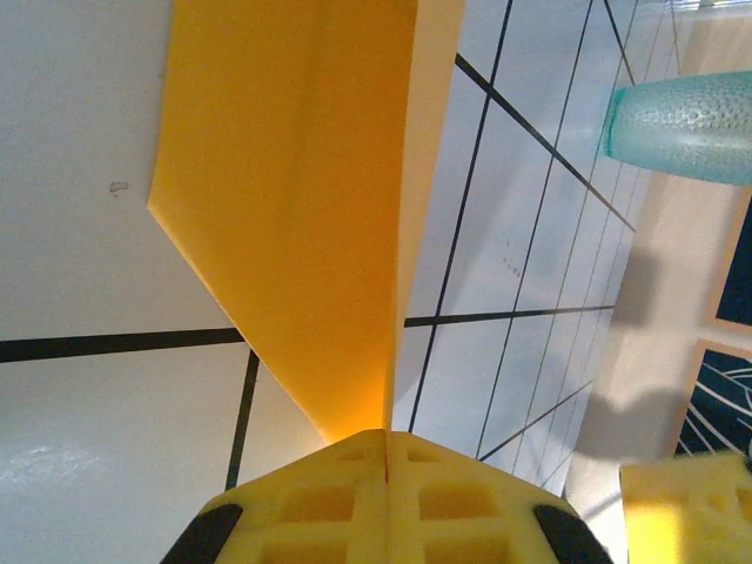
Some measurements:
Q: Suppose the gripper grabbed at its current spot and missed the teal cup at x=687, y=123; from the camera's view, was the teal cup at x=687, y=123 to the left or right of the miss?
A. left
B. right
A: B
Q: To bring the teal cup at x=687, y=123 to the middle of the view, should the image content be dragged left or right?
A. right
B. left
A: B
